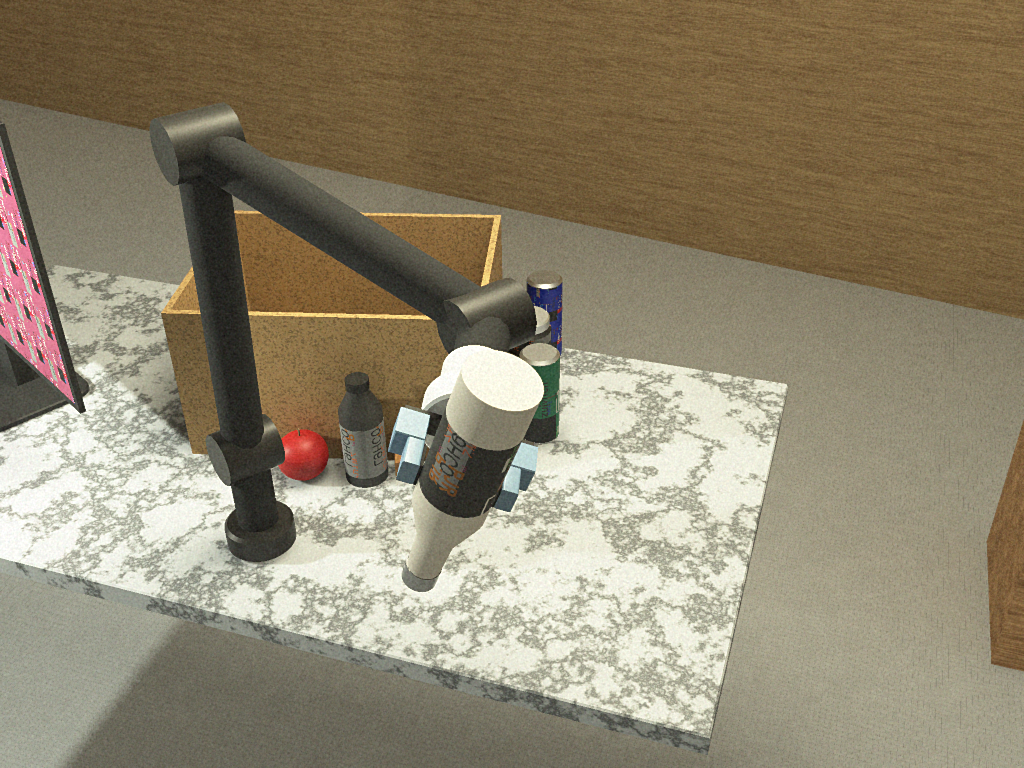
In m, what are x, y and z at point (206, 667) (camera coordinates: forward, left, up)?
(2.391, 0.670, -0.622)

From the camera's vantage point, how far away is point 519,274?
12.732 ft

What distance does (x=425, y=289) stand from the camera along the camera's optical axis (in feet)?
3.19

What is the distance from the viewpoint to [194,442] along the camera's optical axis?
57.66 inches

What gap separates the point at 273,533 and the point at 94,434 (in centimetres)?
39.1

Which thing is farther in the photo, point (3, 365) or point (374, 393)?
point (3, 365)

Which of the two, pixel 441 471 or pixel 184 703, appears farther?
pixel 184 703

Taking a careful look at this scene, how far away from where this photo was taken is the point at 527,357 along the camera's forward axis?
1416mm

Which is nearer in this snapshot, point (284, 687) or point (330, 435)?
point (330, 435)

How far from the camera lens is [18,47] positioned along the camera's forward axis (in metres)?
5.26

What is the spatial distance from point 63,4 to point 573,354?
4275 mm

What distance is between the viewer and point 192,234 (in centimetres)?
105.8

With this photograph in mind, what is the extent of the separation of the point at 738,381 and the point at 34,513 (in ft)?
3.21

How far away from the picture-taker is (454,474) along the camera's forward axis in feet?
2.56

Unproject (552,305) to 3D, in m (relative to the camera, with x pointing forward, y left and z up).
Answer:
(1.596, -0.059, 0.115)

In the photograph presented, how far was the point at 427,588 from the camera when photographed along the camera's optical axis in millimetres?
892

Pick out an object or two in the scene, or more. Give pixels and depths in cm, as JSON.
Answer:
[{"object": "bottle", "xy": [362, 433], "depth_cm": 136.2}]

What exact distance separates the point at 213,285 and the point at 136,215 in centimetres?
351.1
